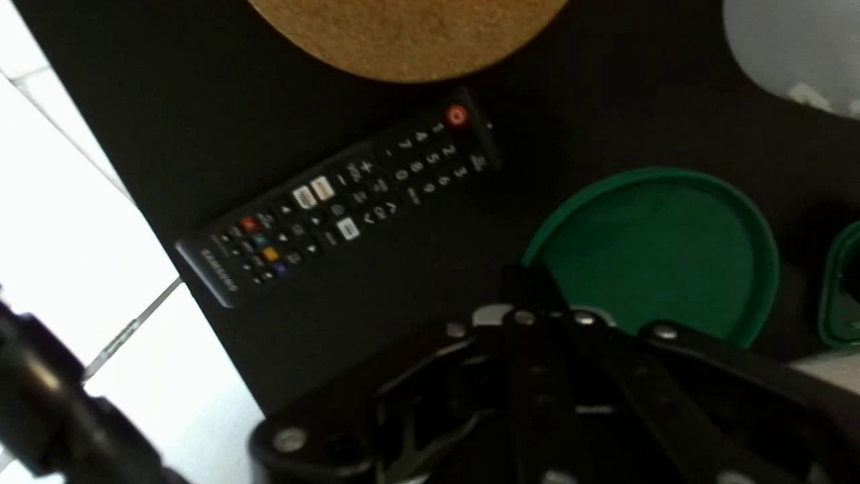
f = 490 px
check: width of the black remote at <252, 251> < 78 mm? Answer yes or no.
yes
